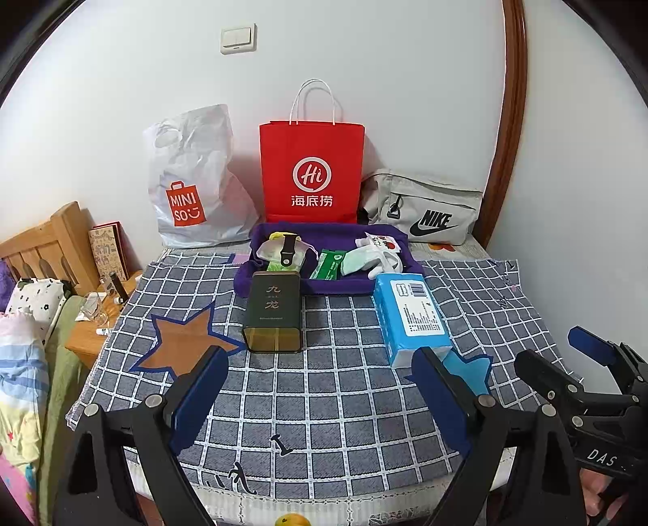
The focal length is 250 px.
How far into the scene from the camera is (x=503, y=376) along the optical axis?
31.2 cm

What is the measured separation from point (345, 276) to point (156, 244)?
65.9cm

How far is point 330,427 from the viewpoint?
0.895 ft

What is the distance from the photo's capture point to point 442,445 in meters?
0.244

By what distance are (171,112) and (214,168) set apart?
0.301 metres

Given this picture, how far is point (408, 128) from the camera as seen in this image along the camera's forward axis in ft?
1.826

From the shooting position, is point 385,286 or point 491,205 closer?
point 385,286

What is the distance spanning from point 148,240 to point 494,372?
1.002 metres

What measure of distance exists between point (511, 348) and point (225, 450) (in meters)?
0.499

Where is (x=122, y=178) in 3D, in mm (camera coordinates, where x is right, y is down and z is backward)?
(-617, -323, -546)

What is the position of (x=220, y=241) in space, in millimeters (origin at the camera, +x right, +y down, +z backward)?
(-229, -92, -536)

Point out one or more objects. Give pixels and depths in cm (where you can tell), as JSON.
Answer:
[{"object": "wooden headboard", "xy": [45, 243]}, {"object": "white Miniso bag", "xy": [190, 182], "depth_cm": 41.8}, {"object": "dark tea tin", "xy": [273, 312], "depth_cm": 33.6}, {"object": "red paper bag", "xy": [312, 170], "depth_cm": 51.2}, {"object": "blue tissue pack", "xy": [409, 316], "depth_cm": 34.7}, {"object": "grey Nike pouch", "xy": [425, 206], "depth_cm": 56.1}]

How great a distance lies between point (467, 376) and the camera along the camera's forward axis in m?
0.321

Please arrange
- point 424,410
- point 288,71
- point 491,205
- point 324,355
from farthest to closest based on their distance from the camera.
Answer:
point 491,205 > point 288,71 > point 324,355 > point 424,410

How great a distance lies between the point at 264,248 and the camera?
0.472 m

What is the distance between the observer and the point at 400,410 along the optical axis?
290mm

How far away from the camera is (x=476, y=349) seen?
13.77 inches

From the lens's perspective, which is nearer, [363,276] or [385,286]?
[385,286]
